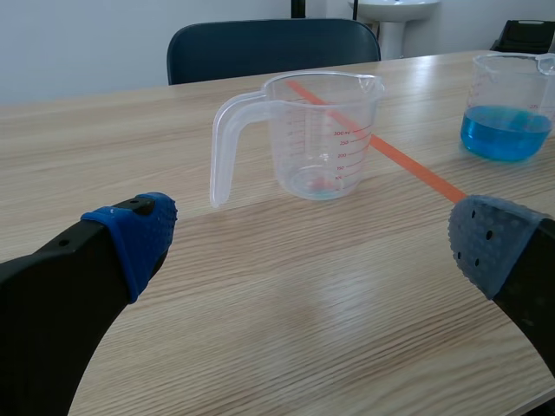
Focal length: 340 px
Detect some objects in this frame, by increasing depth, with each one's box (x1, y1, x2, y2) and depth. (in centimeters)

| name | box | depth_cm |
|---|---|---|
| black plastic object | [0, 198, 155, 416] | 6.6 |
| black plastic object | [449, 196, 555, 376] | 8.2 |
| clear plastic measuring cup | [211, 71, 384, 207] | 23.5 |
| orange tape strip | [286, 81, 467, 204] | 30.3 |
| clear plastic measuring cup | [461, 54, 555, 161] | 31.5 |
| blue liquid | [460, 106, 552, 161] | 32.6 |
| black plastic object | [167, 19, 381, 85] | 64.5 |
| black plastic object | [492, 21, 555, 54] | 210.9 |

